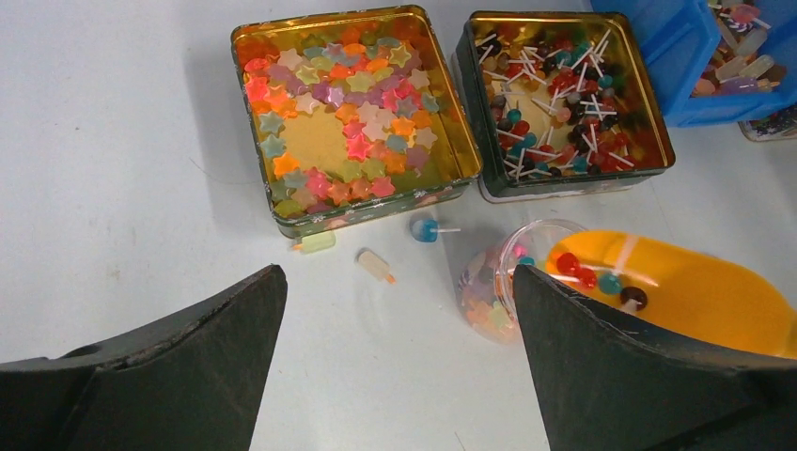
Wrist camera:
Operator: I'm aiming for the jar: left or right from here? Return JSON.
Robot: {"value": "right"}
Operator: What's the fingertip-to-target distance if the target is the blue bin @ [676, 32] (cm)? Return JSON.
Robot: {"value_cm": 37.1}
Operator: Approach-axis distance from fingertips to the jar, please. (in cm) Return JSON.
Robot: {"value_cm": 7.9}
